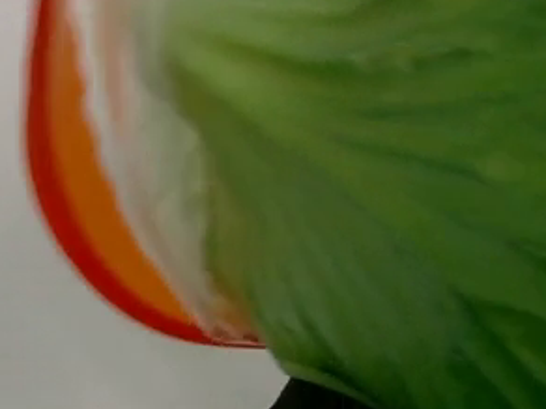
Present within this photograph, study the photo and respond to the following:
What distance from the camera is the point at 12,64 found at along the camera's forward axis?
0.24 meters

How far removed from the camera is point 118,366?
8.34 inches

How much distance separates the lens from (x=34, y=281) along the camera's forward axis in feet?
0.71

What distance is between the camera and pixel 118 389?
20.9 centimetres

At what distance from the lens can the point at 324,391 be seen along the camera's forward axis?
0.11 m

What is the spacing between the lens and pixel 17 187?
0.23 metres
